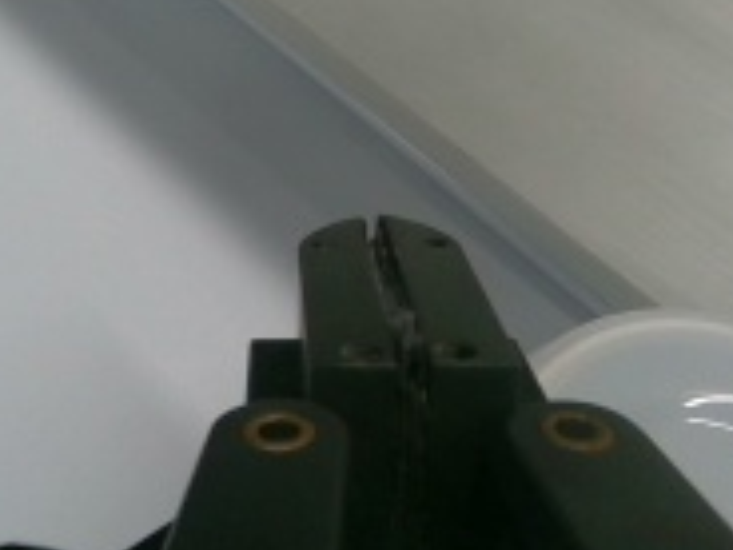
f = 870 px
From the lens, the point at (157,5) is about 206 millimeters away.
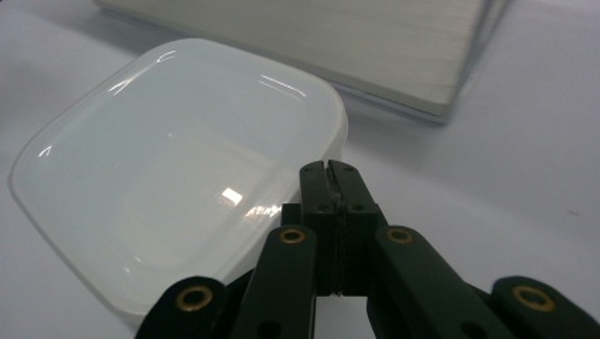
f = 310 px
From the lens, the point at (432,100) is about 182 millimeters away.
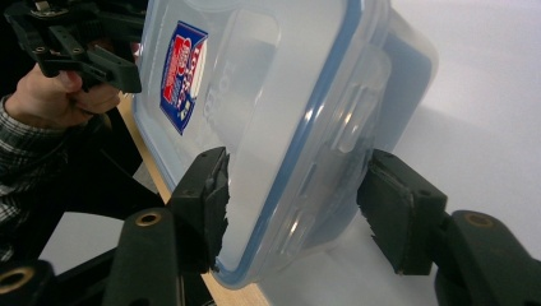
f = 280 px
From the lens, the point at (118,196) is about 456 millimeters away.
